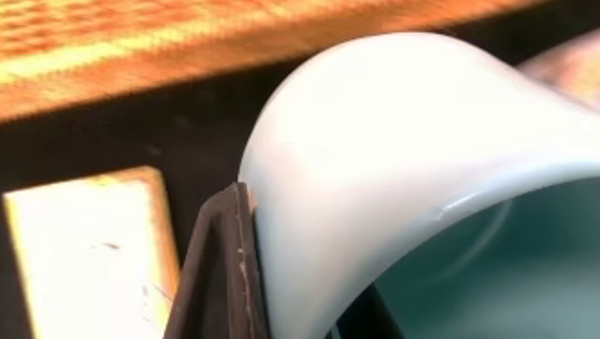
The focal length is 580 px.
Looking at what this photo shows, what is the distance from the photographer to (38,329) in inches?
8.74

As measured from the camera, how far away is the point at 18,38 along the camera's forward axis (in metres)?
0.24

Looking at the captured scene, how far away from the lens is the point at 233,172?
0.26 metres

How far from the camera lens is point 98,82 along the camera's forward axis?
0.23m

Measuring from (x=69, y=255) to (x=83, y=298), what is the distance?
0.062 ft

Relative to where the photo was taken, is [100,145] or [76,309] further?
[100,145]

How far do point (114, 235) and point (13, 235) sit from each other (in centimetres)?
4.8

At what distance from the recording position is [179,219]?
0.25 meters

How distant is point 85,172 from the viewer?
245mm

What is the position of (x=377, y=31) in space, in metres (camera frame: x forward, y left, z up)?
(0.260, -0.031, 0.058)

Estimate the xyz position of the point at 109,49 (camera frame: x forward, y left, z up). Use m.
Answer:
(0.186, 0.062, 0.039)

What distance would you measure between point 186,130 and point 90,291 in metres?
0.08

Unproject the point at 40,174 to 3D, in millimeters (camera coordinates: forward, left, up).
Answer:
(240, 113, -1)

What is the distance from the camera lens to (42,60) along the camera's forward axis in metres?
0.18

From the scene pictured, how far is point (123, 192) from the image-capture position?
0.764 feet

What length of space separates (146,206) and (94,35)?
77mm

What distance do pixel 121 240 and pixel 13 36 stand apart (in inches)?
3.84

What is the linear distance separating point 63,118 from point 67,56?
69mm

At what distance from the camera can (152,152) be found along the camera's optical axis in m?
0.25
